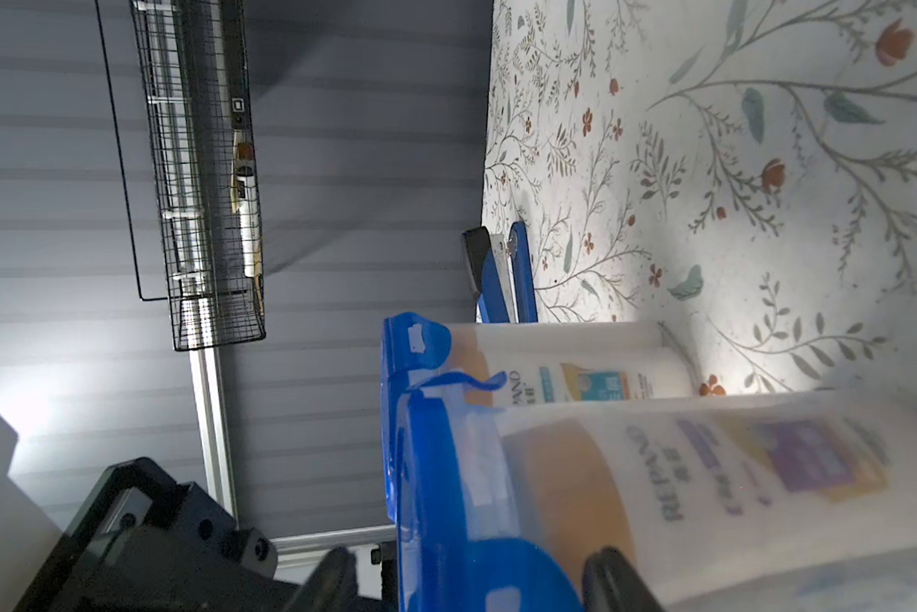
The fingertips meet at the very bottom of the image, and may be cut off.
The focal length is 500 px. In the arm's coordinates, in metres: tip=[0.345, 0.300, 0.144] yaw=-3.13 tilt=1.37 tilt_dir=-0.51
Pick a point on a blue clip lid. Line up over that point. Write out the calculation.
Blue clip lid: pixel (487, 594)
Spot straight below the gripper: (719, 549)
Offset right in the image ~ 0.006 m, after correcting for the viewing angle (in raw pixels, the point is left of the landing spot)
Offset up in the image ~ 0.000 m
Image right, in the arm's axes = (cos(yaw), sin(yaw)) = (cos(-3.13), sin(-3.13)) = (-1.000, -0.012)
Image up, in the arm's axes = (-sin(yaw), cos(yaw)) = (0.012, -1.000)
Move = offset right * image right + offset up * image up = 0.006 * (-1.000, -0.012) + 0.000 * (0.012, -1.000) = (-0.006, 0.000) m
Target = tip + move = (0.345, 0.300) + (-0.006, 0.000) = (0.339, 0.300) m
Distance to move = sqrt((-0.006)**2 + 0.000**2) = 0.006 m
Lined up before the move (within 0.02 m)? 0.006 < 0.02, so yes
